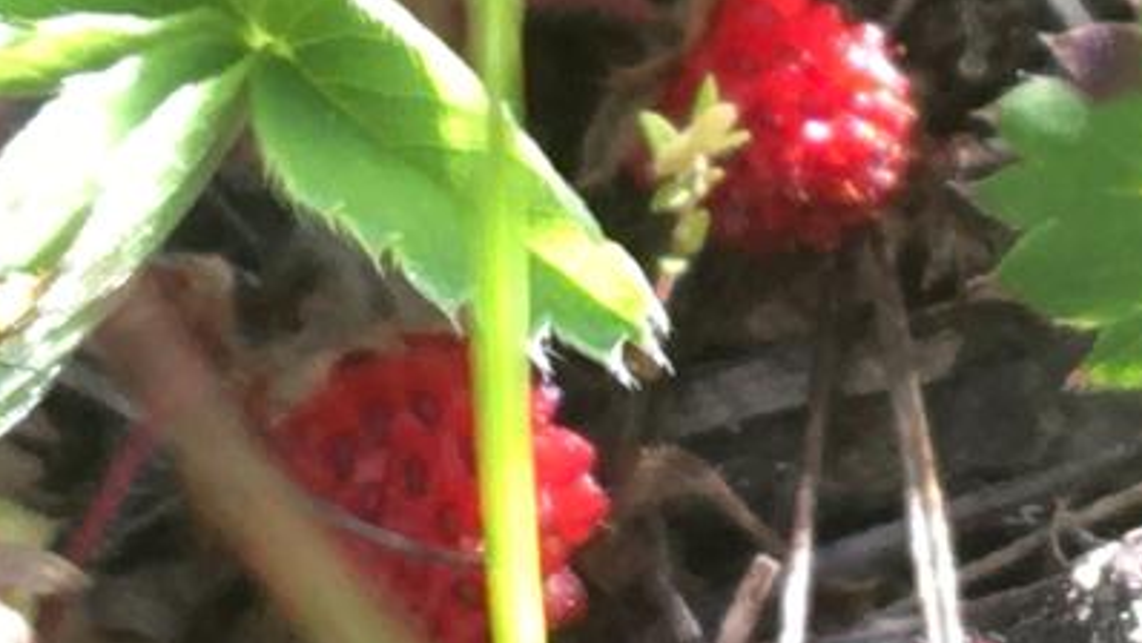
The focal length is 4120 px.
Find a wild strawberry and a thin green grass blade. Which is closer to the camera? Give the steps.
Wild strawberry: at (431, 489), depth ≈ 17.1 cm
Thin green grass blade: at (512, 308), depth ≈ 12.5 cm
Depths: 12.5 < 17.1
Closer: thin green grass blade
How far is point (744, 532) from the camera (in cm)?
18.3
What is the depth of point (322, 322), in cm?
18.0
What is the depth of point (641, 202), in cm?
18.4
